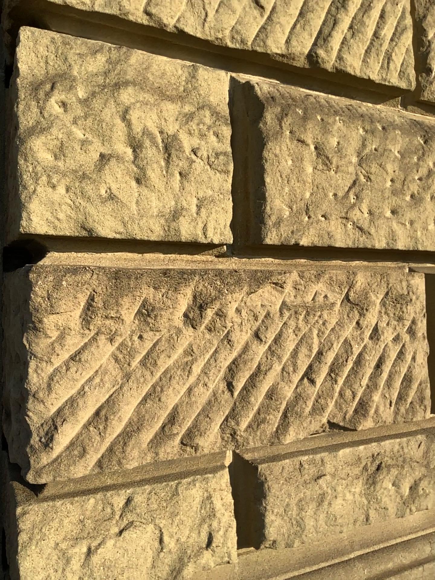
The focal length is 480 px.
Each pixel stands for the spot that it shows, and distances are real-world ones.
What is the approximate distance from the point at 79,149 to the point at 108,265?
10.1 inches

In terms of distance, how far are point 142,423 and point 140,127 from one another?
67cm

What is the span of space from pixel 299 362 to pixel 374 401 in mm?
283

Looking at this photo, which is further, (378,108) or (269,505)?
(378,108)

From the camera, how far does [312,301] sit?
4.21 ft

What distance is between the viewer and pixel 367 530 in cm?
141

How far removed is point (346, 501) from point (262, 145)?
3.23ft

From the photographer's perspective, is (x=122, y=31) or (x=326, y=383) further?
(x=326, y=383)

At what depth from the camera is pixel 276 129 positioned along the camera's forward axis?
124cm

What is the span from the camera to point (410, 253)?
1.43m

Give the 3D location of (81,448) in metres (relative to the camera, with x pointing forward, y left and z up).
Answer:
(1.00, 0.28, -0.34)

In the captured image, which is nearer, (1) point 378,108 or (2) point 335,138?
(2) point 335,138

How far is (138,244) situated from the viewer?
1174 millimetres

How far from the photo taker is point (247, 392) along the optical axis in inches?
46.7

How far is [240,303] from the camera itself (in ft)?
3.88

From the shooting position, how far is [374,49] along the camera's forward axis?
1434 mm

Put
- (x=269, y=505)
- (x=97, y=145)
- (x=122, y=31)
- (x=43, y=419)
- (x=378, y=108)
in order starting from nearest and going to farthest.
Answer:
(x=43, y=419) → (x=97, y=145) → (x=122, y=31) → (x=269, y=505) → (x=378, y=108)

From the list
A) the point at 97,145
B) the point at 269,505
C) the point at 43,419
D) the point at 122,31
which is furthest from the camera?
the point at 269,505

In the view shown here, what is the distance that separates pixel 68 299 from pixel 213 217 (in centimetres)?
40

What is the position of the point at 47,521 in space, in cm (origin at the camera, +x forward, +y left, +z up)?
(100, 35, -49)

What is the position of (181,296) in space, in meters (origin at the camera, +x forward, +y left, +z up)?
(1.11, 0.08, -0.03)

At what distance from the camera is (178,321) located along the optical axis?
111 cm

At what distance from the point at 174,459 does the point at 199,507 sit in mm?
128
